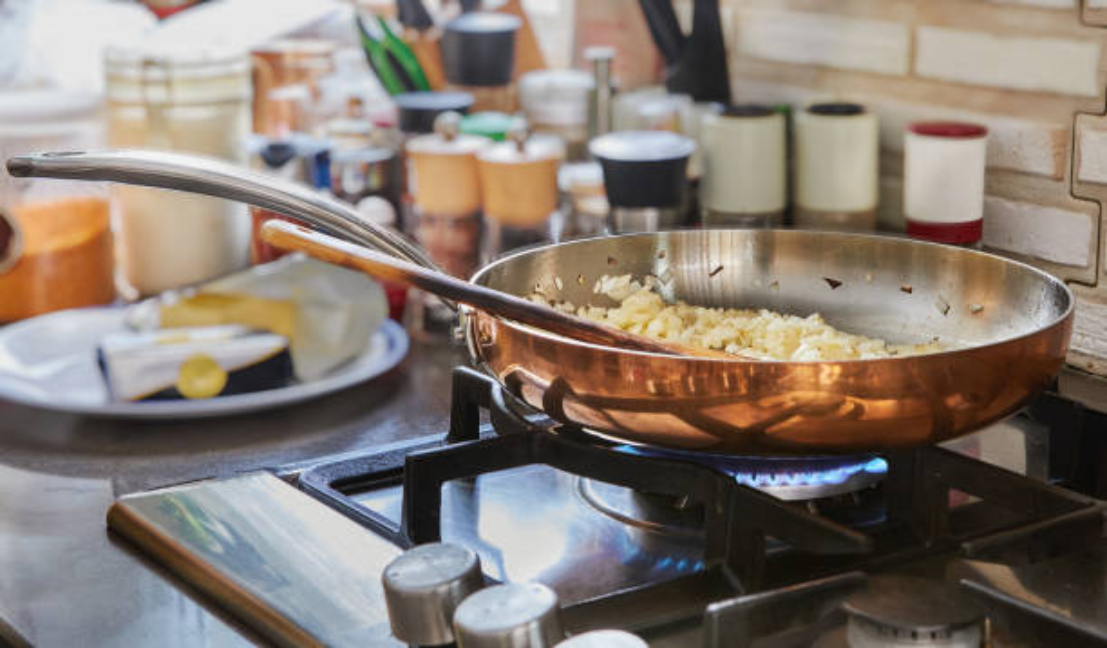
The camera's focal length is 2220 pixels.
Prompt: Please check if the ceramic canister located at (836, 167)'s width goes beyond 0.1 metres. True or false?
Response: false

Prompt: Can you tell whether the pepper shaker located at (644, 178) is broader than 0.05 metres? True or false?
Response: true

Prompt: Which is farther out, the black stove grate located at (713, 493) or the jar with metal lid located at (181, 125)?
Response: The jar with metal lid is further.

